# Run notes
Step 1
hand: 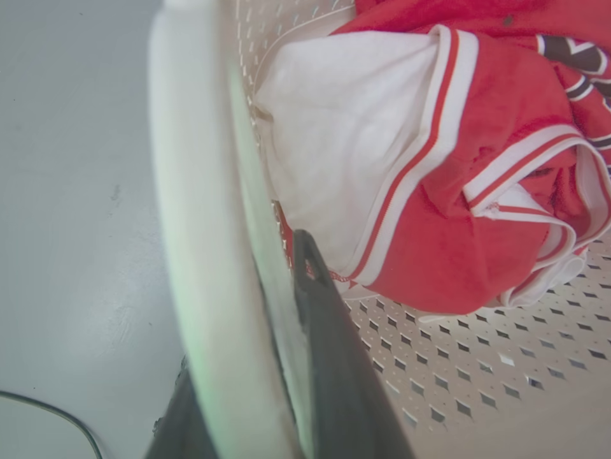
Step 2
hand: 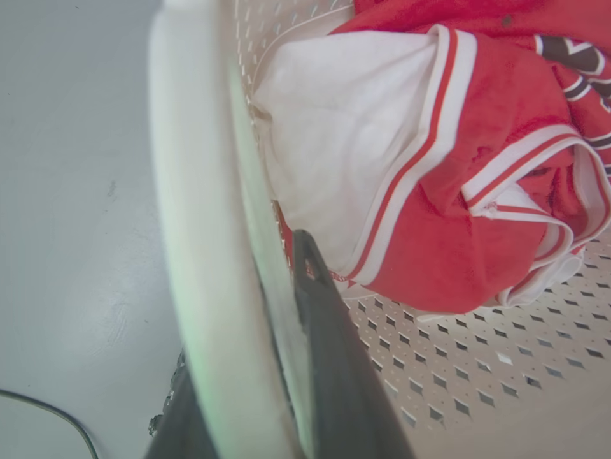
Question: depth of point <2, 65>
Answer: 0.304 m

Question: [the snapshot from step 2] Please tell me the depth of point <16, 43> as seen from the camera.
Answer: 0.302 m

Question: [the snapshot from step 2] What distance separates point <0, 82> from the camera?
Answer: 0.305 m

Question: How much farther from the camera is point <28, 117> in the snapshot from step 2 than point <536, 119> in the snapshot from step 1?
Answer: 0.116 m

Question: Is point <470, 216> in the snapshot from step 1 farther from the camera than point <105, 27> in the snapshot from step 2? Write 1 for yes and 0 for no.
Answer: 0

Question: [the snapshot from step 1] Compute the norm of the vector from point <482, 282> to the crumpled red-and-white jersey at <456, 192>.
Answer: 0.063 m

